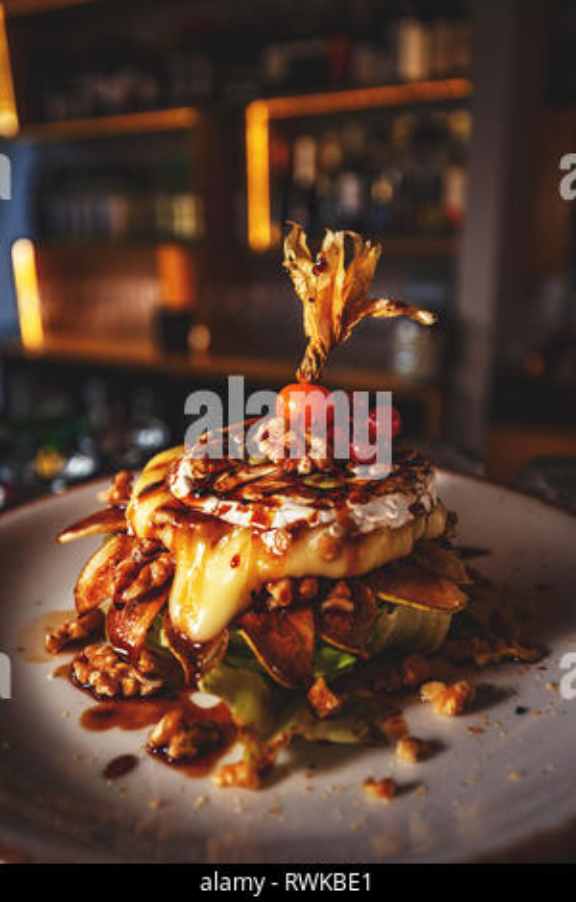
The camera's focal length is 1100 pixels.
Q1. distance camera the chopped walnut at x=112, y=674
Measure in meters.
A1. approx. 0.331 meters

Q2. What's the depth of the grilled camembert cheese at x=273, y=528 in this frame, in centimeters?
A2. approx. 32.7 centimeters

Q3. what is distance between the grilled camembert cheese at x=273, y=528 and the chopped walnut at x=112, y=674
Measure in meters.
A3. approx. 0.066 meters

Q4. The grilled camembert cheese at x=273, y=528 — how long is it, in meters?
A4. approx. 0.092 meters

